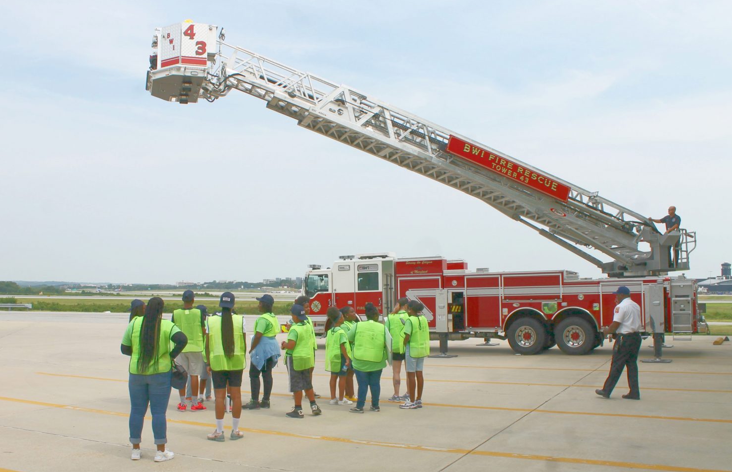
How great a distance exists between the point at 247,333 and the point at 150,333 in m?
18.9

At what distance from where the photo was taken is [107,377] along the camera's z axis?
13.8 m

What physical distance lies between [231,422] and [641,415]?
569cm

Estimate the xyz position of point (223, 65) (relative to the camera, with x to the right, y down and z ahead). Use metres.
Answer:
(-3.59, -4.30, 16.32)

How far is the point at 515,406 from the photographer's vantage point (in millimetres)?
9914

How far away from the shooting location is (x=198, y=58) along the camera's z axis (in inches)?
633

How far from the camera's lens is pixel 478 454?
704 cm

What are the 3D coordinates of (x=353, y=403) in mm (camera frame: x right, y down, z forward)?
(-204, 2691, 10434)

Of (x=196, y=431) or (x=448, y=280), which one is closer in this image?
(x=196, y=431)

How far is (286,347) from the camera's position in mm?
9071

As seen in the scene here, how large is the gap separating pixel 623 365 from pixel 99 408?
826cm

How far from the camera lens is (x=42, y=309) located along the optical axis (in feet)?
164

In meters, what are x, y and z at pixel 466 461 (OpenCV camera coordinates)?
(1.05, 2.35, 6.75)

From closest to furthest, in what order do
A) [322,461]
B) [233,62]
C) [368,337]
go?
[322,461] < [368,337] < [233,62]

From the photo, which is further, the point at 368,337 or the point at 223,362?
the point at 368,337

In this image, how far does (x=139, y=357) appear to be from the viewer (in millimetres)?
6850

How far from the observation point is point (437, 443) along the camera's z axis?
24.8ft

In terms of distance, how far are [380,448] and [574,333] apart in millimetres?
11209

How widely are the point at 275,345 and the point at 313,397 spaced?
35.8 inches

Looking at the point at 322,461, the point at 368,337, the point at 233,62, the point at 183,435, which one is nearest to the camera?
the point at 322,461

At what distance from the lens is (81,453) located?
7183 mm

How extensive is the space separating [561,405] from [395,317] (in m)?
2.88

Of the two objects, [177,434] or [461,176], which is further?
[461,176]
